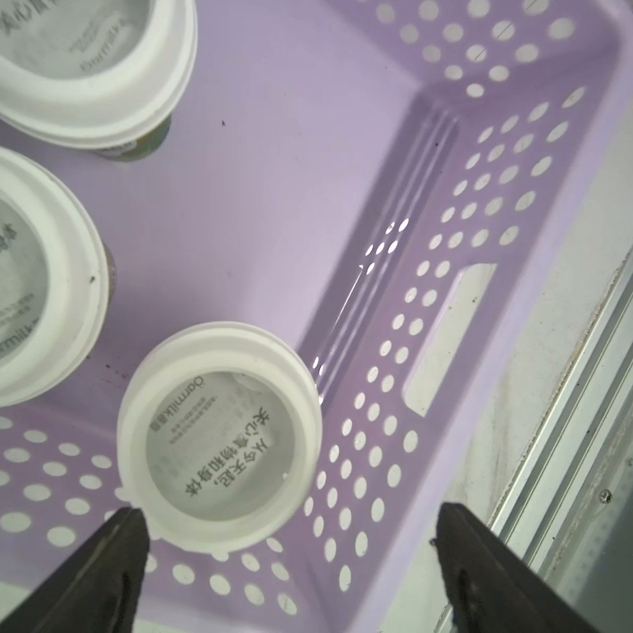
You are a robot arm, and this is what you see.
To aim the arm at the lilac basket at x=385, y=135, jog it 0.058 m to the right and 0.083 m up.
Ignoring sideways offset, the lilac basket at x=385, y=135 is ahead of the fingertips along the gripper's pointing direction by 0.155 m.
